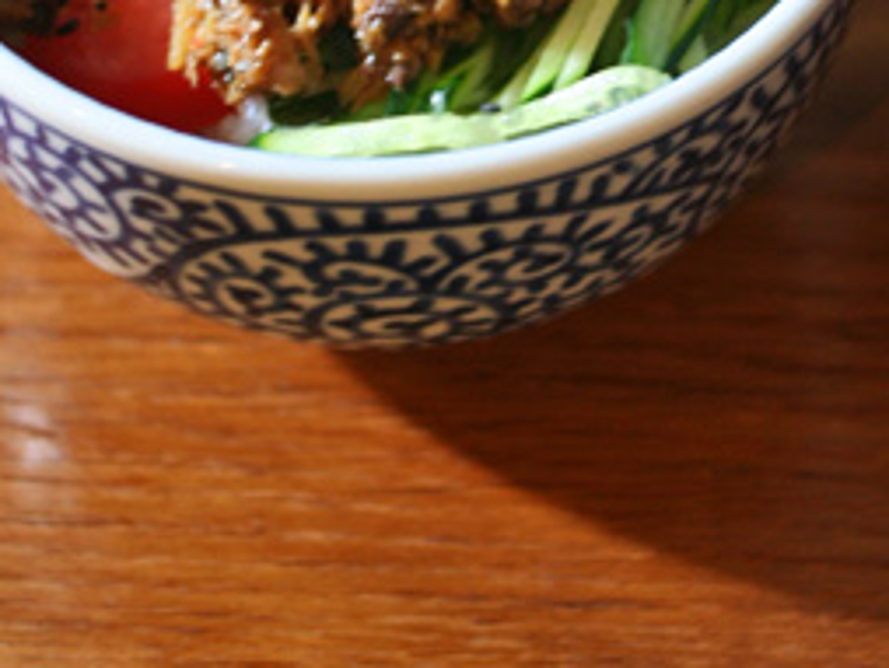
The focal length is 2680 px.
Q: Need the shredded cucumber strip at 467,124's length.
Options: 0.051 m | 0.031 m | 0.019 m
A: 0.051 m
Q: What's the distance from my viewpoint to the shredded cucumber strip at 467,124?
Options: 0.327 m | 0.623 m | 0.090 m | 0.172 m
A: 0.327 m
